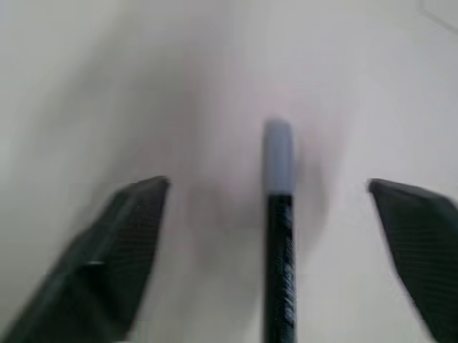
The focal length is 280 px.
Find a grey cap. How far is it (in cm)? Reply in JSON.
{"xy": [277, 156], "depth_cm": 12.0}
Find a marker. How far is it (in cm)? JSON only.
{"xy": [278, 244], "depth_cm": 10.1}
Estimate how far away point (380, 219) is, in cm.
9.2
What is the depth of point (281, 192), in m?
0.11
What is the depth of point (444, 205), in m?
0.07
